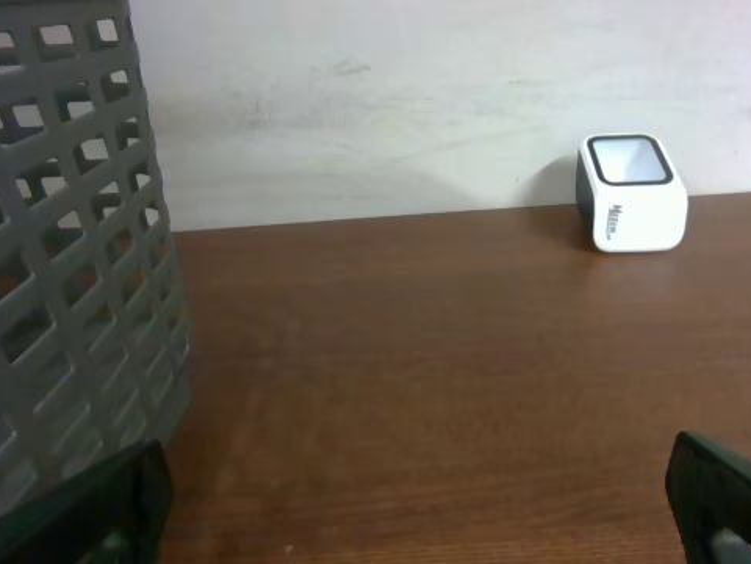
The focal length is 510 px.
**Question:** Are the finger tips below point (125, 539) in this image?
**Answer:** no

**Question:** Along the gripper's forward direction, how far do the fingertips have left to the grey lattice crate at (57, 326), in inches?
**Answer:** 4.6

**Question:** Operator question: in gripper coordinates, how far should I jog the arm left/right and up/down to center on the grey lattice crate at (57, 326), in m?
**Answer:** 0.158 left, then 0.041 down

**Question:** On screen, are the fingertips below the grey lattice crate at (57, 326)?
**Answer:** yes

